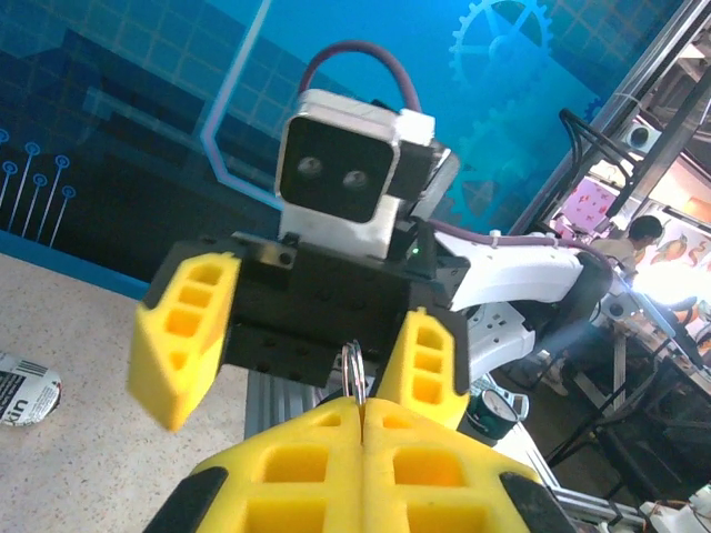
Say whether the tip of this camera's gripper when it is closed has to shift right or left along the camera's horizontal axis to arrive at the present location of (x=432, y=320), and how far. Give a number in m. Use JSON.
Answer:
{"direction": "right", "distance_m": 0.029}

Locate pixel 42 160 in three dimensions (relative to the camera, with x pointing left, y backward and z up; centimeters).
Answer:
(42.6, -58.2, 14.3)

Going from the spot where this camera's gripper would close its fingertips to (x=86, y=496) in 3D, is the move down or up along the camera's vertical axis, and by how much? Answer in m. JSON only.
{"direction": "down", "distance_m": 0.172}

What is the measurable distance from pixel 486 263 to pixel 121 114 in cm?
51.4

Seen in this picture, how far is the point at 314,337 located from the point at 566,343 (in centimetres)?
38.3

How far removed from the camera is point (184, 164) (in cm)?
61.6

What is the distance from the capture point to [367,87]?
60.5 centimetres

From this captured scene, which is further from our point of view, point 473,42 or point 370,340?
point 473,42

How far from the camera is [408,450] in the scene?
0.071 metres

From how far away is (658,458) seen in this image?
2215 mm

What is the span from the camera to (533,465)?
82.9 centimetres

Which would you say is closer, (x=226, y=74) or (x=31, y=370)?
(x=31, y=370)

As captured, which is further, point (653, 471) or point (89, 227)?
point (653, 471)

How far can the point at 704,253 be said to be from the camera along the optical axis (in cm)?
375.6

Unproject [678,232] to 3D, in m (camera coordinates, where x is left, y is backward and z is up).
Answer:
(-2.783, -3.688, 0.286)

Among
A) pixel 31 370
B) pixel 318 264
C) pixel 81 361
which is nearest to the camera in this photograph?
pixel 318 264

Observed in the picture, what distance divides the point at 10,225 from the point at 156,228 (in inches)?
7.78

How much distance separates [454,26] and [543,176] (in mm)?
285

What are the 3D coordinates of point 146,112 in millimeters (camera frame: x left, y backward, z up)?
(281, -576, 206)

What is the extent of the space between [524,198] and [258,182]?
0.443 meters

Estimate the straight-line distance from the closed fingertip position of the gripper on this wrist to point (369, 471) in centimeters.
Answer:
3.0

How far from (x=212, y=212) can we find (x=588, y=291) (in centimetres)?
51.4

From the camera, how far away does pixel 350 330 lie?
0.199 metres

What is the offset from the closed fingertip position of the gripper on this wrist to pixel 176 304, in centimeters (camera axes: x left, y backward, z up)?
(6.1, -5.0, 2.1)

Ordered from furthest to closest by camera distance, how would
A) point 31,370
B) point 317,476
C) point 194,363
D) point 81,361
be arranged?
point 81,361
point 31,370
point 194,363
point 317,476

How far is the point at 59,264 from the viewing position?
2.026 ft

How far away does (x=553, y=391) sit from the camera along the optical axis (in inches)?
138.01
